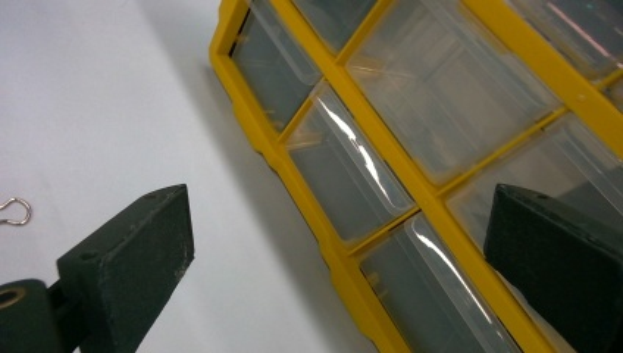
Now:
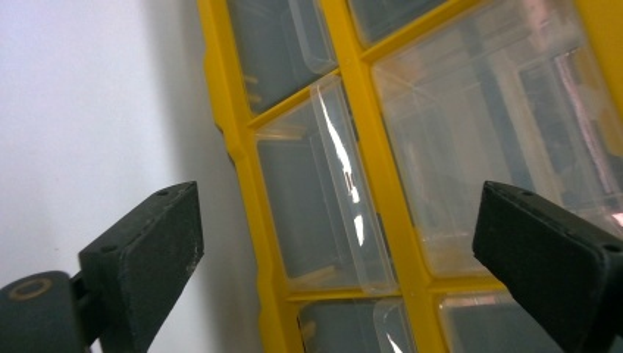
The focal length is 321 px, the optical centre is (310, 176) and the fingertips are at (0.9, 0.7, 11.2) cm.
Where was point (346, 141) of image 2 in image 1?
[345, 120]
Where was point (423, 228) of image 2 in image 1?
[416, 154]
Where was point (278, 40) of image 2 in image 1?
[279, 77]
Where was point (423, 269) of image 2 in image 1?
[428, 184]
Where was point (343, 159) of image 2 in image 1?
[347, 131]
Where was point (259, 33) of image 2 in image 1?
[265, 78]
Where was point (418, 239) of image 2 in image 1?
[416, 164]
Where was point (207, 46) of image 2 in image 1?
[233, 101]
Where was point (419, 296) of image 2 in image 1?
[431, 202]
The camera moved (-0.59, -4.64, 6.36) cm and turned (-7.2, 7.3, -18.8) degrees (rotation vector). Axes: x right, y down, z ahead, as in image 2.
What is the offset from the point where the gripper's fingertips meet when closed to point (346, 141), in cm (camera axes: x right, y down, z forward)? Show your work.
Same point in image 1: (345, 120)
Lens distortion: small
Corrected for the turn = (345, 120) rotated by (7.2, -7.3, 18.8) degrees = (328, 87)
Disparity in y = 87 − 141 = -54 px
Pixels from centre = 87 − 176 = -89 px
Depth = (focal length × move down − pixels from centre × move ahead) ÷ disparity = (321 × (-4.64) − (-89) × 6.36) ÷ (-54) = (-1489.44 − (-566.04)) ÷ (-54) = -923.4 ÷ (-54) = 17.1 cm
Right of the camera = (x − centre x) × depth ÷ focal length = (346 − 310) × 17.1 ÷ 321 = 1.9 cm
Down from the camera = (y − centre y) × depth ÷ focal length = (141 − 176) × 17.1 ÷ 321 = -1.9 cm
From the fingertips = (right, down, depth) − fingertips = (1.9, -1.9, 17.1) − (0.9, 0.7, 11.2) = (1.0, -2.6, 5.9) cm
Between the fingers? no
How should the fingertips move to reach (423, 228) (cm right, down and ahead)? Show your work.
Same point in image 1: (416, 154)
Lens distortion: small
Corrected for the turn = (416, 154) rotated by (7.2, -7.3, 18.8) degrees = (382, 143)
Disparity in y = 143 − 228 = -85 px
Pixels from centre = 143 − 176 = -33 px
Depth = (focal length × move down − pixels from centre × move ahead) ÷ disparity = (321 × (-4.64) − (-33) × 6.36) ÷ (-85) = (-1489.44 − (-209.88)) ÷ (-85) = -1279.56 ÷ (-85) = 15.1 cm
Right of the camera = (x − centre x) × depth ÷ focal length = (423 − 310) × 15.1 ÷ 321 = 5.3 cm
Down from the camera = (y − centre y) × depth ÷ focal length = (228 − 176) × 15.1 ÷ 321 = 2.4 cm
From the fingertips = (right, down, depth) − fingertips = (5.3, 2.4, 15.1) − (0.9, 0.7, 11.2) = (4.4, 1.7, 3.9) cm
Between the fingers? no
